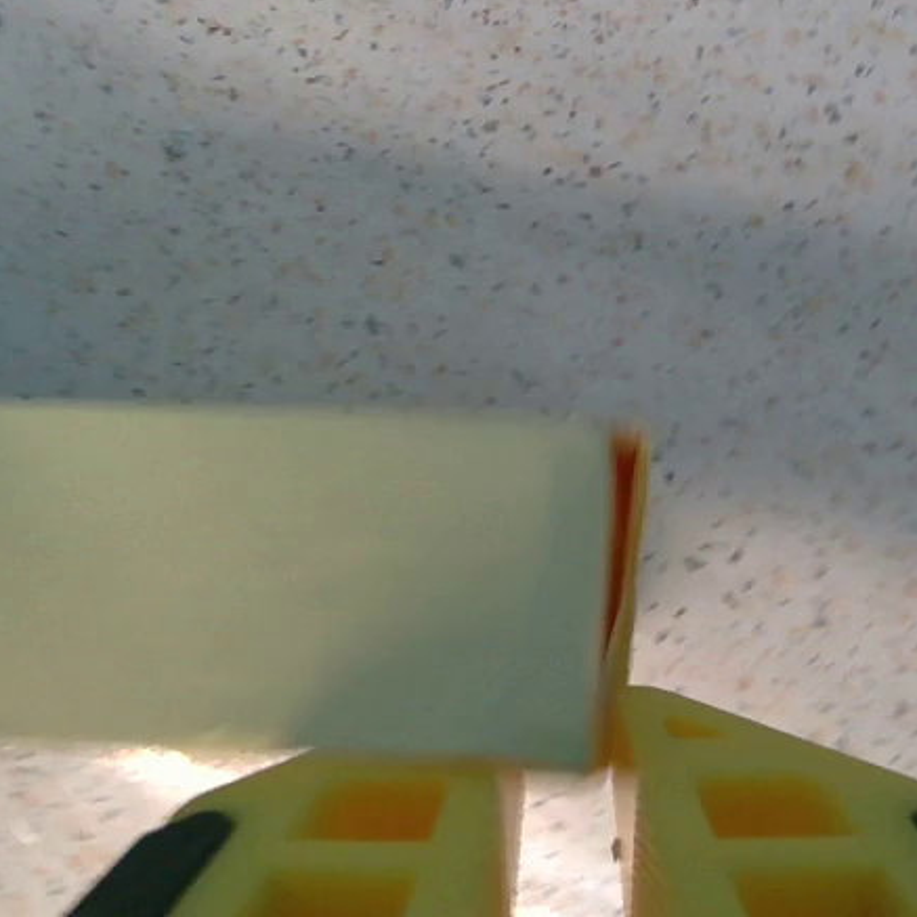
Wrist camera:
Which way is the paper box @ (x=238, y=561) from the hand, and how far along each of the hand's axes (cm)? 3.6 cm left, 1.8 cm up and 0.6 cm forward.
